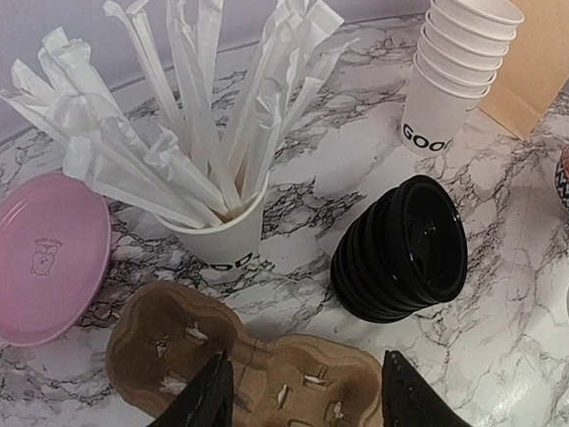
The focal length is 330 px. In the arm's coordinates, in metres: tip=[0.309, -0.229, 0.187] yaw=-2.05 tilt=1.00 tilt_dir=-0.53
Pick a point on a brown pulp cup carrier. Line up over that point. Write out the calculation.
Brown pulp cup carrier: pixel (296, 379)
Where the gripper would land: (292, 379)
Gap right in the picture ≈ 0.003 m
Gap up in the picture ≈ 0.000 m
Picture right, in the arm's axes = (cos(yaw), sin(yaw)) = (cos(-2.05), sin(-2.05)) = (-0.461, -0.887)
Picture up, in the arm's axes = (-sin(yaw), cos(yaw)) = (0.887, -0.461)
Move = gap right · picture right + gap up · picture up = 0.003 · (-0.461, -0.887) + 0.000 · (0.887, -0.461) = (-0.001, -0.003) m
Goal = tip + move = (0.309, -0.229) + (-0.001, -0.003) = (0.308, -0.232) m
Length of the move = √((-0.001)² + (-0.003)²) = 0.003 m
Lined up before the move (within 0.02 m)? 0.003 < 0.02, so yes
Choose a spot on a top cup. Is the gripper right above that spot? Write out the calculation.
Top cup: pixel (490, 21)
Where the gripper would land: (292, 379)
Gap right in the picture ≈ 0.156 m
Gap up in the picture ≈ 0.234 m
Picture right, in the arm's axes = (cos(yaw), sin(yaw)) = (cos(-2.05), sin(-2.05)) = (-0.461, -0.887)
Picture up, in the arm's axes = (-sin(yaw), cos(yaw)) = (0.887, -0.461)
Move = gap right · picture right + gap up · picture up = 0.156 · (-0.461, -0.887) + 0.234 · (0.887, -0.461) = (0.136, -0.246) m
Goal = tip + move = (0.309, -0.229) + (0.136, -0.246) = (0.445, -0.475) m
Length of the move = √(0.136² + (-0.246)²) = 0.281 m
Lined up (within 0.02 m)? 0.281 ≥ 0.02, so no
